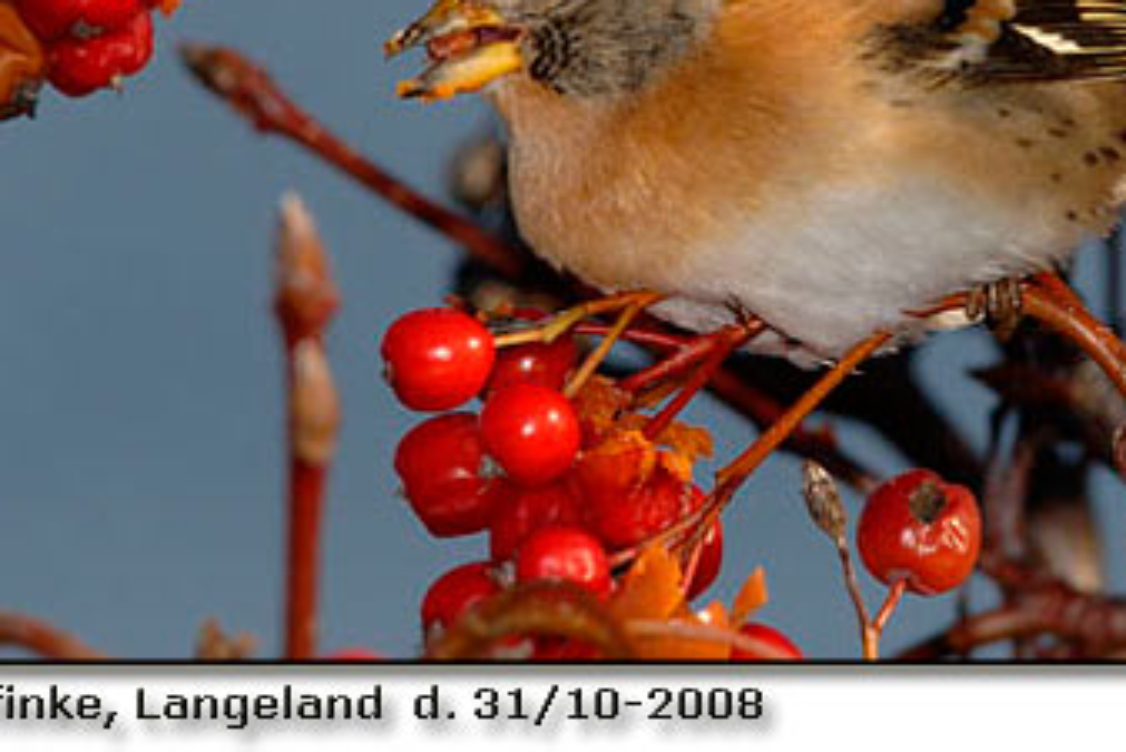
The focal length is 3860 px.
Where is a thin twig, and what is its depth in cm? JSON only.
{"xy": [305, 412], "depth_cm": 46.6}
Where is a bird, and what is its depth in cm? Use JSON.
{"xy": [826, 88], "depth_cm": 58.9}
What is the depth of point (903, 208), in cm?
57.7
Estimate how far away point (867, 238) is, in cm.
57.4
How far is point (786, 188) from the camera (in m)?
0.581
